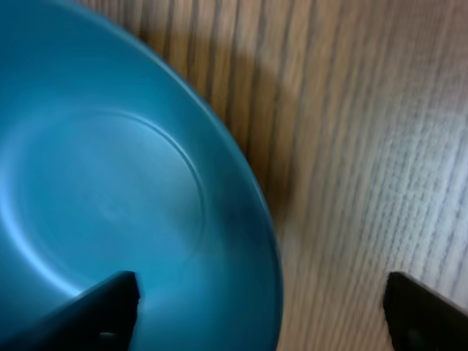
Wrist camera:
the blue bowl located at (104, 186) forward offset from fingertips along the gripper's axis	0.062m.
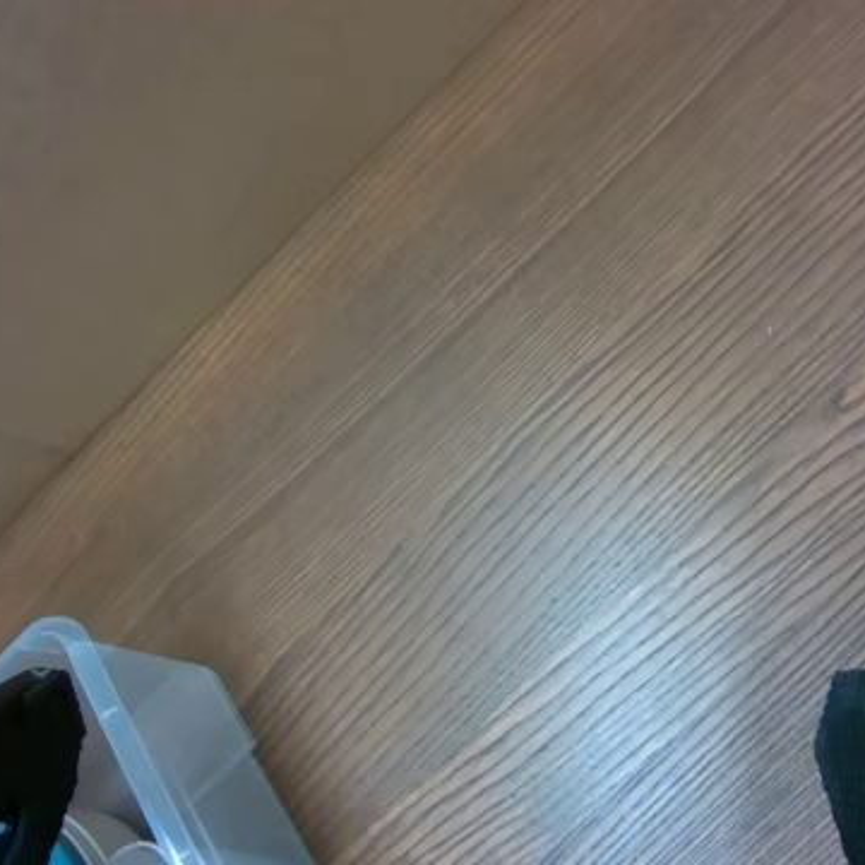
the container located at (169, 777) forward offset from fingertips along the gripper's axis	0.205m.
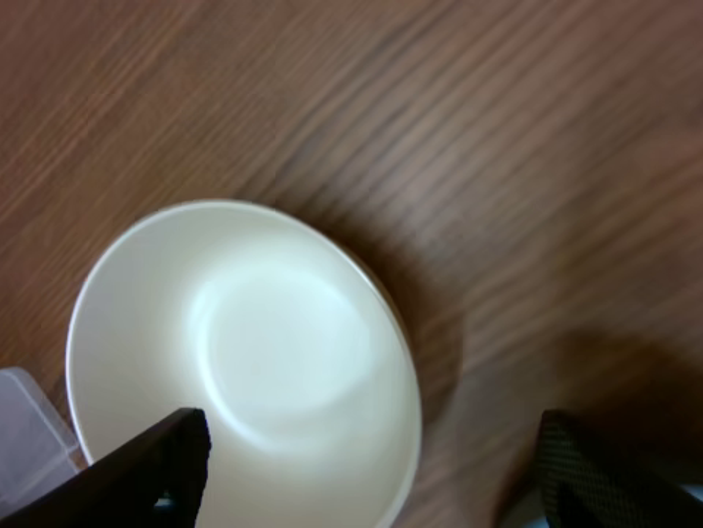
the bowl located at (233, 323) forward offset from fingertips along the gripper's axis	0.151m.
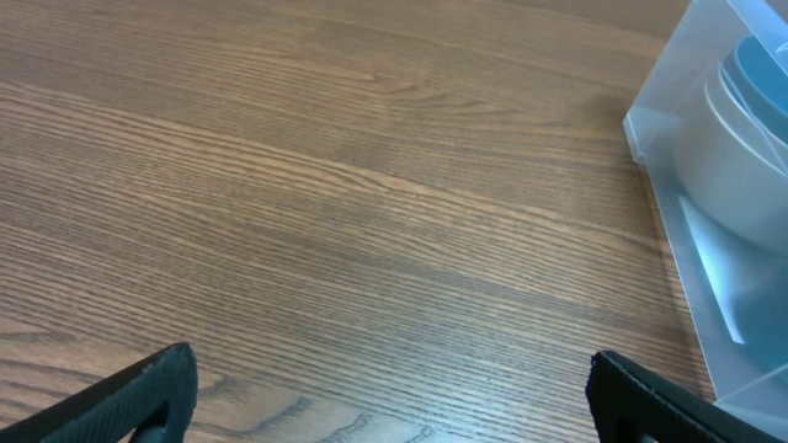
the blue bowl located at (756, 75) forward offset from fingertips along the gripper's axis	0.177m.
